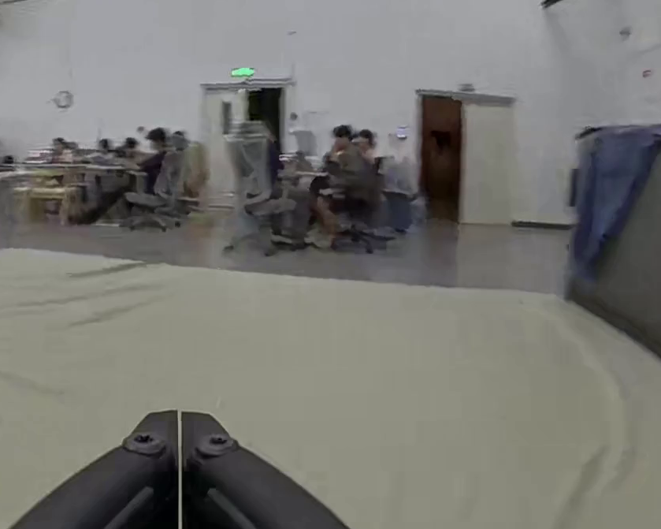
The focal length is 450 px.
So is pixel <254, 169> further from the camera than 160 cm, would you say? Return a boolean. True
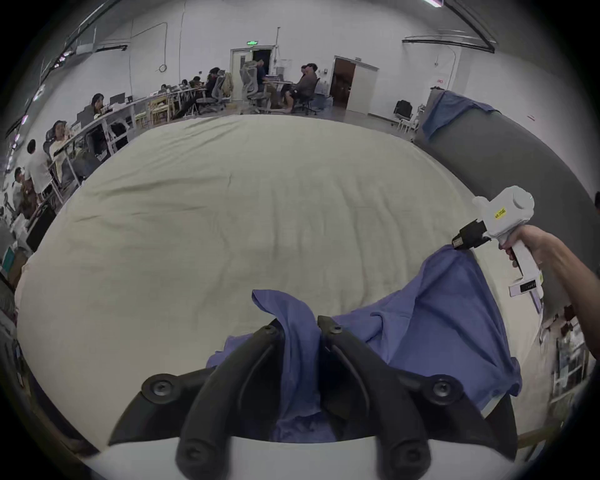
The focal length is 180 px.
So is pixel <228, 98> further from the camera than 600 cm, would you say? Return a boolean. False
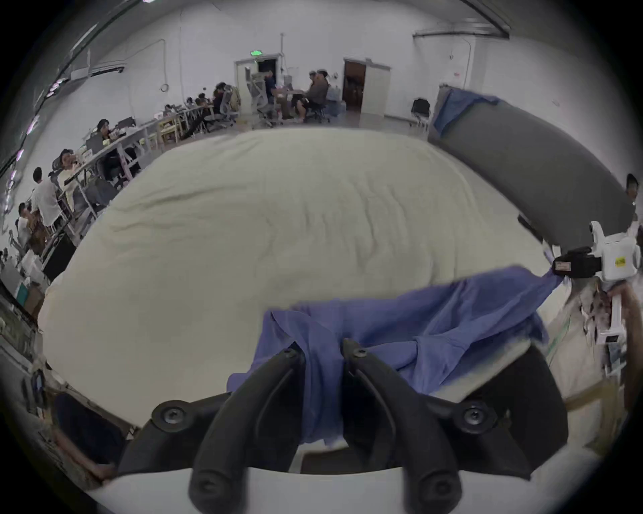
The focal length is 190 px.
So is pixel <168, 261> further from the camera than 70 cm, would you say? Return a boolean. False
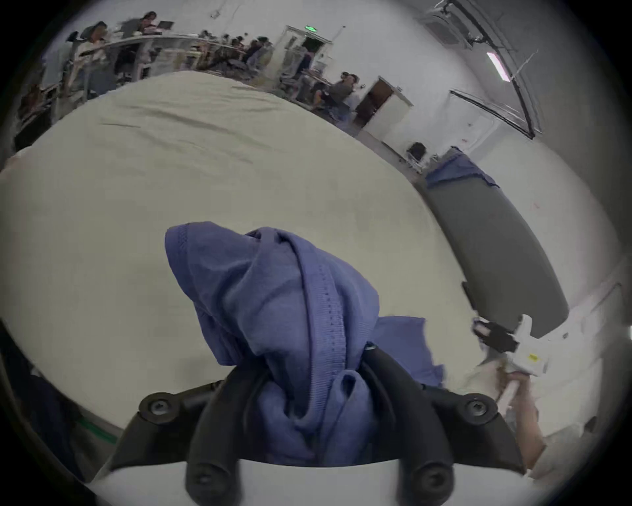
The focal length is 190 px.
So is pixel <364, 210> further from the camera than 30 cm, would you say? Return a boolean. True
